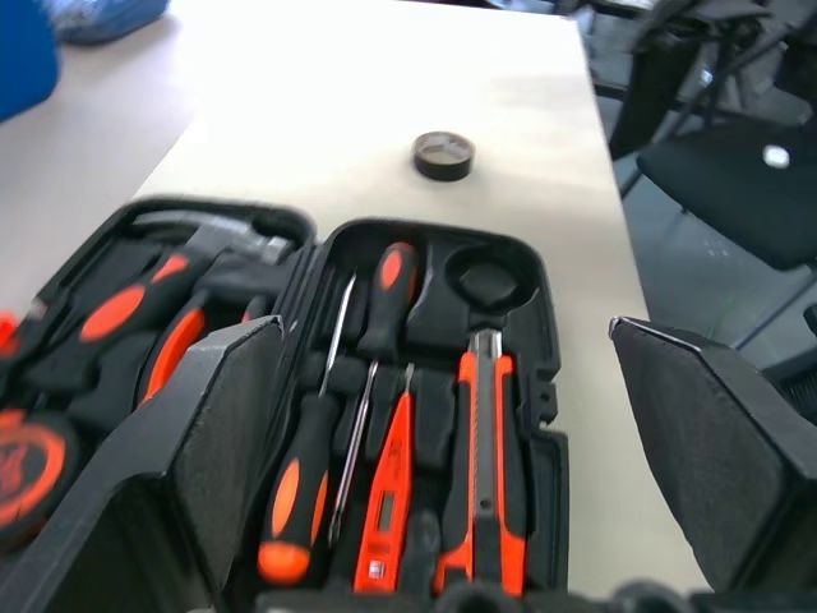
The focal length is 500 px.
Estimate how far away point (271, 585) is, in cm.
20.5
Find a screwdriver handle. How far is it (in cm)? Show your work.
Position in the image: (389, 299)
Edge pixels: (370, 295), (408, 305)
Apparent size = sqrt((408 - 370)^2 + (305 - 295)^2) = 39 px
Real size: about 2.4 cm
Depth = focal length * real size / apparent size = 500 * 2.4 / 39 = 30.8 cm
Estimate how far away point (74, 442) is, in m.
0.23
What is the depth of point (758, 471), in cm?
6.3
